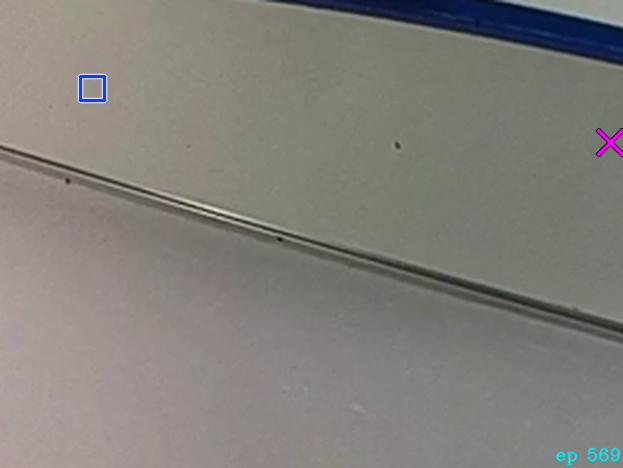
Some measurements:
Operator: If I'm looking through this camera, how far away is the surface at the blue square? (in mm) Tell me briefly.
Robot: 455 millimetres from the camera.
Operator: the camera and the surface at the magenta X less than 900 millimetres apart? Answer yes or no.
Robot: Yes
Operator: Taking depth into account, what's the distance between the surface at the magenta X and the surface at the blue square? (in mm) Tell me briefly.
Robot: Roughly 294 millimetres.
